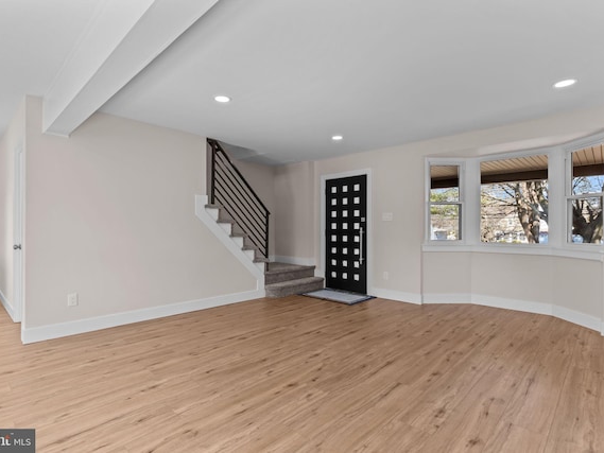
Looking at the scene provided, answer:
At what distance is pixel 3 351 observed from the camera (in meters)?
3.01

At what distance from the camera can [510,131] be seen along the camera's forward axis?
4.21 metres

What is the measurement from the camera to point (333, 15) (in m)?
2.03

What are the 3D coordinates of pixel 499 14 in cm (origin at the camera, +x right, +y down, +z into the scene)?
(120, -129, 203)

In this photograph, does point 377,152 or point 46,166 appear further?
point 377,152

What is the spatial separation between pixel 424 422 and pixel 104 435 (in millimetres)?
1800

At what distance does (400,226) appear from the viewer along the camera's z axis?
5.21 m

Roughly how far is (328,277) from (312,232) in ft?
2.91

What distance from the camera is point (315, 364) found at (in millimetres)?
2778

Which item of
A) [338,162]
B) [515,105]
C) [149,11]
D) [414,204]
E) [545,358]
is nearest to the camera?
[149,11]

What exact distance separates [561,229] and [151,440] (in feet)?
16.0

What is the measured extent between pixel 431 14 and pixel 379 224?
3.70 meters

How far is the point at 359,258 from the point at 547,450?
4020mm

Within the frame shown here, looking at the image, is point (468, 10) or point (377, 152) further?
point (377, 152)

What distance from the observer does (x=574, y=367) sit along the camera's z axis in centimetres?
273

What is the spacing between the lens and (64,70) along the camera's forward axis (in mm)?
2770

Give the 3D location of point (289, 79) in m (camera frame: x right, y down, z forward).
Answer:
(-0.11, -1.27, 2.88)

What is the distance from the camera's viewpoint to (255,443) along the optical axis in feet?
5.78

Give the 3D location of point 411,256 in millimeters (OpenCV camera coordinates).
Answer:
(1664, 452, 5089)

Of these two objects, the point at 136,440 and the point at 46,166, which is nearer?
the point at 136,440

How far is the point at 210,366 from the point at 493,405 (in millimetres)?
2060

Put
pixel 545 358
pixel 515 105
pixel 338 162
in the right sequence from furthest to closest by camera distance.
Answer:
pixel 338 162 → pixel 515 105 → pixel 545 358

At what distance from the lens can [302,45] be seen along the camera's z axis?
2355mm
